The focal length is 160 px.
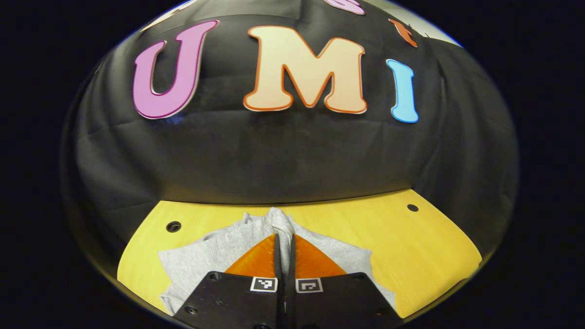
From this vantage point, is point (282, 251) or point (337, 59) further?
point (337, 59)

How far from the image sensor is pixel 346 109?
15.59 inches

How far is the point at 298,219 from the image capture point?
0.43 metres

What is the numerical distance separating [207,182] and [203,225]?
0.14 meters

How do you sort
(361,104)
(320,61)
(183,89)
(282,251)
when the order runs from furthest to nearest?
1. (361,104)
2. (320,61)
3. (183,89)
4. (282,251)

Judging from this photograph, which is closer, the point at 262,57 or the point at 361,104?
the point at 262,57

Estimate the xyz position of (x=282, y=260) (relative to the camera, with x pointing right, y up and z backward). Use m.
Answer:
(-0.007, -0.078, -0.092)

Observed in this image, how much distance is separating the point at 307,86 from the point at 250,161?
0.884 feet

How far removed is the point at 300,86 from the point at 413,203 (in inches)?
25.64

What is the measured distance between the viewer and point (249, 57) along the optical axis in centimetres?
27.9

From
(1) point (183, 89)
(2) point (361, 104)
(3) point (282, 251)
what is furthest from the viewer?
(2) point (361, 104)

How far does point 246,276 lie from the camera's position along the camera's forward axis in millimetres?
62

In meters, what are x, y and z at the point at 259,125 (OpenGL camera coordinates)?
(-0.081, 0.110, -0.371)

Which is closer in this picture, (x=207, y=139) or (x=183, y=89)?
(x=183, y=89)

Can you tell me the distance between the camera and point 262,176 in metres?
0.44

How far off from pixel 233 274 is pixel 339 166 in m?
0.46

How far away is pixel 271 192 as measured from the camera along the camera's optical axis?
1.550 feet

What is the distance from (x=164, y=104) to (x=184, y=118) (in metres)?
0.08

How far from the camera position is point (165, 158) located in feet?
1.10

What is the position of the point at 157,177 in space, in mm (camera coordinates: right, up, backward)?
(-420, -43, -351)

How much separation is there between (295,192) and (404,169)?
1.493ft

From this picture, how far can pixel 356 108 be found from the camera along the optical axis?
1.310ft

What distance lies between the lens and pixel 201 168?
384 mm
